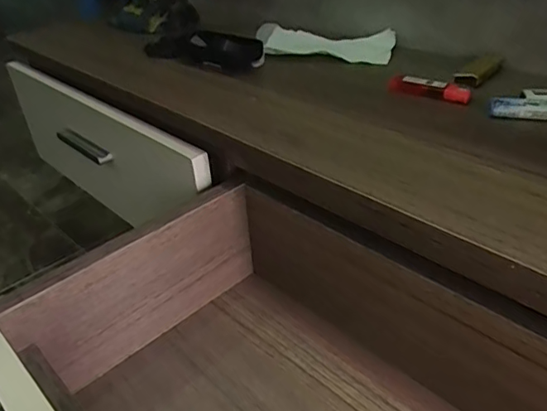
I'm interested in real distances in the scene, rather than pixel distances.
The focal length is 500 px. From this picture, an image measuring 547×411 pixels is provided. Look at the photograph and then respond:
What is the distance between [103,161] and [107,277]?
0.823ft

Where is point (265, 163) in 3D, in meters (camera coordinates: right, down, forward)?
(-0.007, -0.037, 0.436)

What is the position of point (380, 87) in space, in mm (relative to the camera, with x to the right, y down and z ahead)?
(109, -121, 511)

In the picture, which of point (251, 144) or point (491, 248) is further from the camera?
point (251, 144)

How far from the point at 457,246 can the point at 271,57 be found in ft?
1.23

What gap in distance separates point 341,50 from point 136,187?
0.32 metres

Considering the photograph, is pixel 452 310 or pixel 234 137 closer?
pixel 452 310

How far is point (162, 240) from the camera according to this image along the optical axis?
428 millimetres

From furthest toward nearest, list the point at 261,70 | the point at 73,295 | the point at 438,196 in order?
the point at 261,70 > the point at 73,295 > the point at 438,196

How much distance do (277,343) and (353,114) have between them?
0.726ft

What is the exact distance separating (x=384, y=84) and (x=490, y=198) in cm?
22.0

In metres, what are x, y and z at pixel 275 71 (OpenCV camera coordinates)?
(0.003, -0.156, 0.580)

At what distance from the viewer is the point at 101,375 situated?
1.428 feet

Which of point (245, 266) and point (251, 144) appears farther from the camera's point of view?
point (245, 266)

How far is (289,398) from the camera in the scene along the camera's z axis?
0.40 m

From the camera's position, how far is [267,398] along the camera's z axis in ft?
1.33

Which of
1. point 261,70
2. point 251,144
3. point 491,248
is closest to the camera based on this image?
point 491,248

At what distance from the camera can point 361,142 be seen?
417mm

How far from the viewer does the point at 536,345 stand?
1.011 ft

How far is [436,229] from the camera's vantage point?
1.017ft

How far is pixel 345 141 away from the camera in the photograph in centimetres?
42.0

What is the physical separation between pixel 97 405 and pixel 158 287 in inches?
4.17

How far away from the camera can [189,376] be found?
0.43 meters
